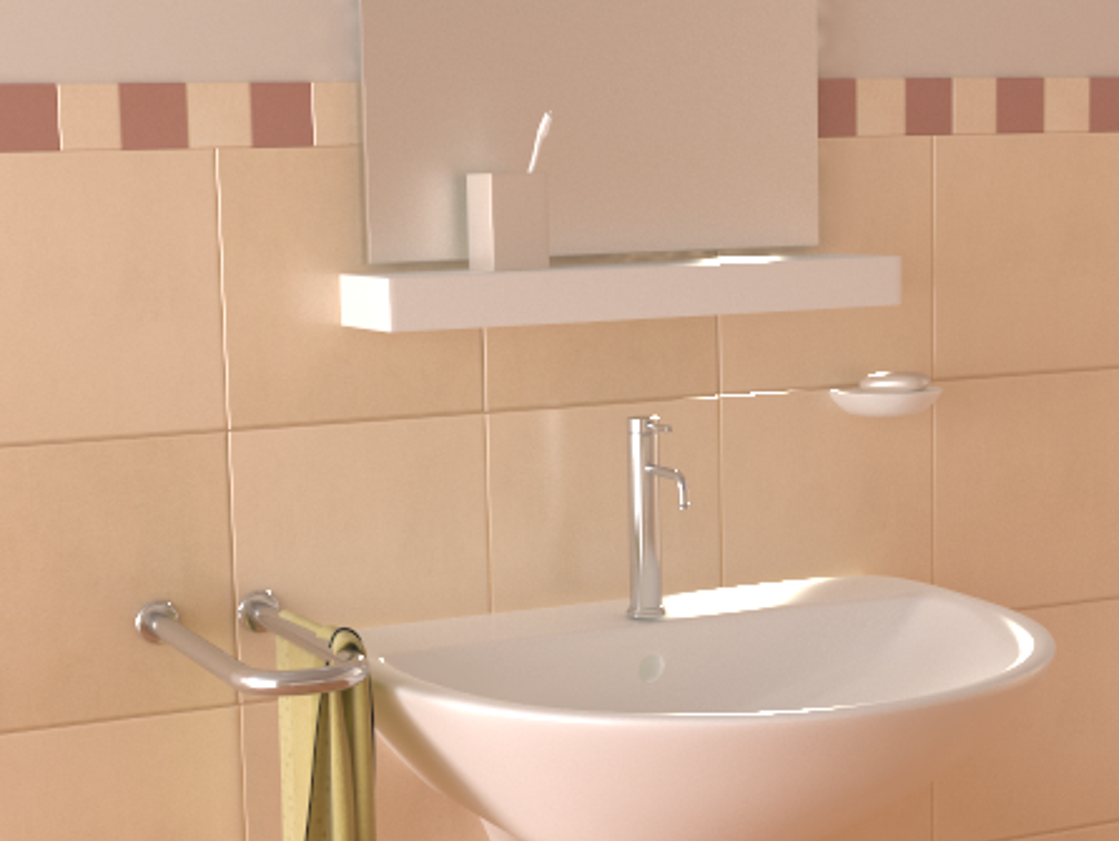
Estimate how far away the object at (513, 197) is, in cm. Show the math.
Edges: (546, 111), (543, 268)
True span ≈ 15.1 cm
Span in the image = √((546 - 543)² + (268 - 111)²) = 157 px
Focal length ≈ 2220 px
Depth = focal length × true span / span in the image = 2220 × 15.1 / 157 = 213.5 cm
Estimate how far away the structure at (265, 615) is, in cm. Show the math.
Edges: (137, 616), (367, 676)
True span ≈ 21.3 cm
Span in the image = √((367 - 137)² + (676 - 616)²) = 238 px
Depth = focal length × true span / span in the image = 2220 × 21.3 / 238 = 198.7 cm
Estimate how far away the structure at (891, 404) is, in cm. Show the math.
Edges: (830, 399), (938, 396)
True span ≈ 11.5 cm
Span in the image = √((938 - 830)² + (399 - 396)²) = 108 px
Depth = focal length × true span / span in the image = 2220 × 11.5 / 108 = 236.4 cm
